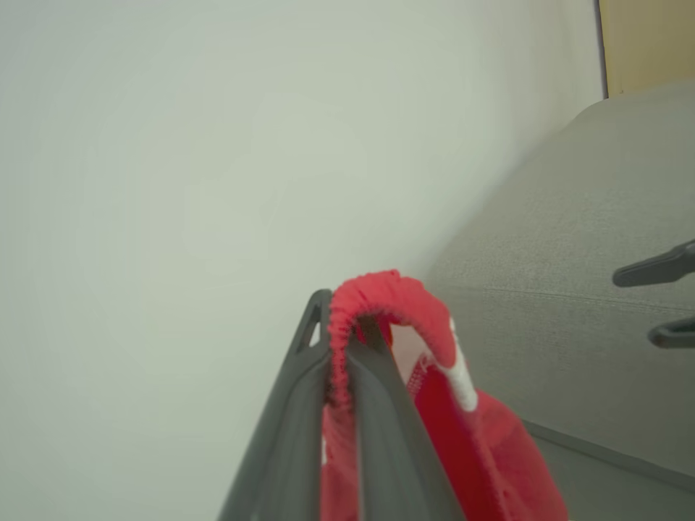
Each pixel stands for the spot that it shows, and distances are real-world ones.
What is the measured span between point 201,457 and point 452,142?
0.738m

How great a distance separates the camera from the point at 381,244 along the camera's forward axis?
65.4 centimetres

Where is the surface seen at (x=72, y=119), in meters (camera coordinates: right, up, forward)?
(-0.273, 0.140, 0.331)

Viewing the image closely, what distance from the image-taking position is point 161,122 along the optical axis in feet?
1.270

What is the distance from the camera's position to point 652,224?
40.4cm

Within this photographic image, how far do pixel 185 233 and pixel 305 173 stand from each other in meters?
0.198

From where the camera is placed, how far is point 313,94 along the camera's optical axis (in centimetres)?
52.1

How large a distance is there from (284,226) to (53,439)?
1.160 feet

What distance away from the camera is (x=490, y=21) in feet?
2.711

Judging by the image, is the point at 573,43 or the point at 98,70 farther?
the point at 573,43

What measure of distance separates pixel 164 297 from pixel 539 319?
1.474 feet

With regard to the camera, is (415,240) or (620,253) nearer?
(620,253)

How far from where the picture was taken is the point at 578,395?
424mm

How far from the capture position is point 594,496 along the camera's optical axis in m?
0.487

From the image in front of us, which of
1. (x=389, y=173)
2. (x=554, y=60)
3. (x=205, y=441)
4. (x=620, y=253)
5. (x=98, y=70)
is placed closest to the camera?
(x=98, y=70)

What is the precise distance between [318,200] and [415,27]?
1.340 ft

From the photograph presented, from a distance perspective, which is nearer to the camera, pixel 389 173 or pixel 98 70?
pixel 98 70

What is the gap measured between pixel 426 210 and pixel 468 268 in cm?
25.0

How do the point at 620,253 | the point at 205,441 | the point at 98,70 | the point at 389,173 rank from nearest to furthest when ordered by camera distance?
the point at 98,70 < the point at 620,253 < the point at 205,441 < the point at 389,173

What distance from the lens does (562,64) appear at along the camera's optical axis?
1163 mm

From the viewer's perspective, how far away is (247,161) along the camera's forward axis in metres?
0.464

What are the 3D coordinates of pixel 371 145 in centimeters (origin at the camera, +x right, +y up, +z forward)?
(4.2, 20.2, 61.4)

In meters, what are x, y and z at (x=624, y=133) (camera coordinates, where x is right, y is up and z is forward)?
(0.546, 0.250, 0.674)
